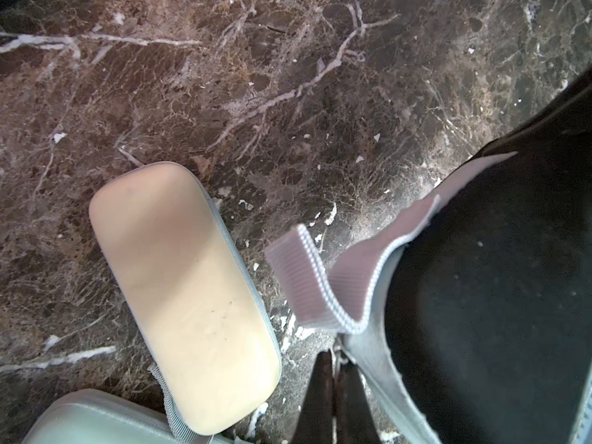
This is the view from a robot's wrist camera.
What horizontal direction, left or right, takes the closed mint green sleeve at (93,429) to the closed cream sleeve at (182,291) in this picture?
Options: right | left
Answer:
right
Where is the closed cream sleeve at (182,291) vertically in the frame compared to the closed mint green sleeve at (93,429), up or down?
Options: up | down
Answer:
up
